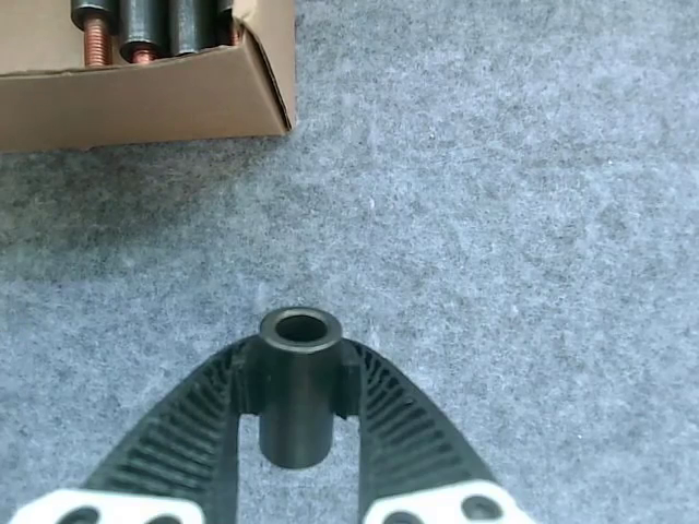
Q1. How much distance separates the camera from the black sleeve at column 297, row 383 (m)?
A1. 0.109 metres

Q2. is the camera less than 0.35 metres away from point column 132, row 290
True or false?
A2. true

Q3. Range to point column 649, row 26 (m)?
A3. 0.190 metres

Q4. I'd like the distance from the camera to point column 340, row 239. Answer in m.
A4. 0.184 metres

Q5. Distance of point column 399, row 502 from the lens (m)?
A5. 0.075 metres

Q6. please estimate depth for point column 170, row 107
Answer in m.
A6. 0.164 metres

